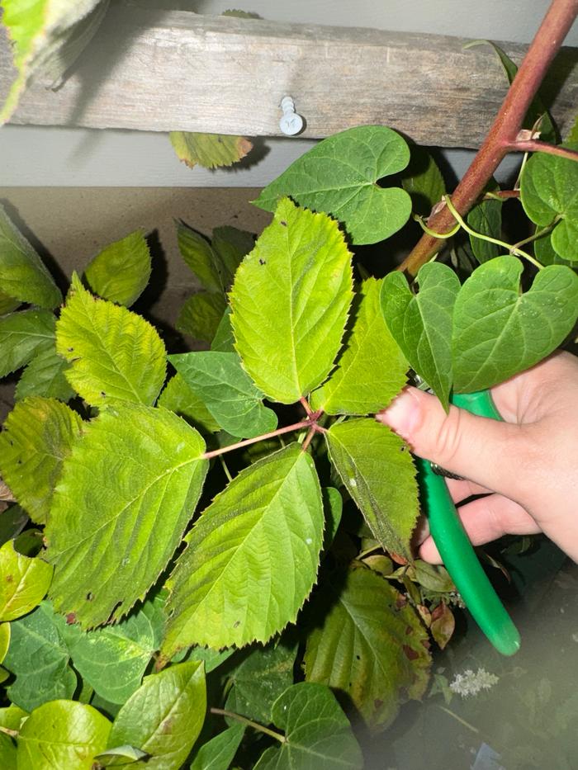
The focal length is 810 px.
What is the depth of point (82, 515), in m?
0.32
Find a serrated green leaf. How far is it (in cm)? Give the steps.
Position in the image: (120, 509)
Edges: (76, 620), (163, 410)
Apparent span = √((163 − 76)² + (620 − 410)²) = 227 px
Physical span ≈ 8.9 cm
Distance from the camera = focal length × physical span ÷ apparent span = 810 × 8.9 ÷ 227 = 31.8 cm
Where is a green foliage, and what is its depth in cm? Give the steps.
Position in the image: (291, 303)
Edges: (278, 400), (305, 210)
Apparent span = √((305 − 278)² + (400 − 210)²) = 192 px
Physical span ≈ 7.4 cm
Distance from the camera = focal length × physical span ÷ apparent span = 810 × 7.4 ÷ 192 = 31.2 cm
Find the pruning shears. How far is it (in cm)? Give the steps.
Position in the image: (462, 546)
Edges: (452, 395), (502, 653)
Apparent span = √((502 − 452)² + (653 − 395)²) = 263 px
Physical span ≈ 12.1 cm
Distance from the camera = focal length × physical span ÷ apparent span = 810 × 12.1 ÷ 263 = 37.3 cm
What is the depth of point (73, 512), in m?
0.32
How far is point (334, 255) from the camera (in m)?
0.30
